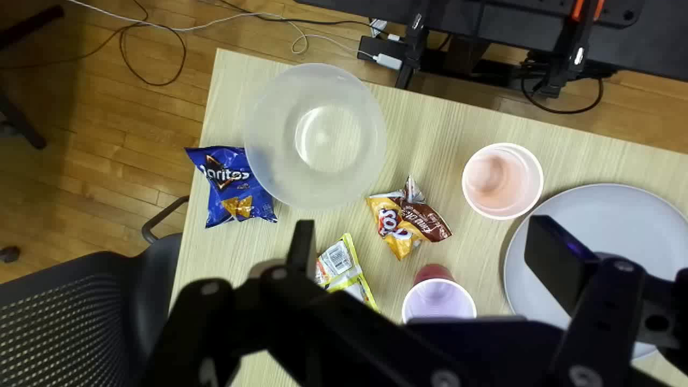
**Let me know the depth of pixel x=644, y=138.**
1.2m from the camera.

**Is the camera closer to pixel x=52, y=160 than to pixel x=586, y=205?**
No

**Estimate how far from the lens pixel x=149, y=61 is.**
Around 1.6m.

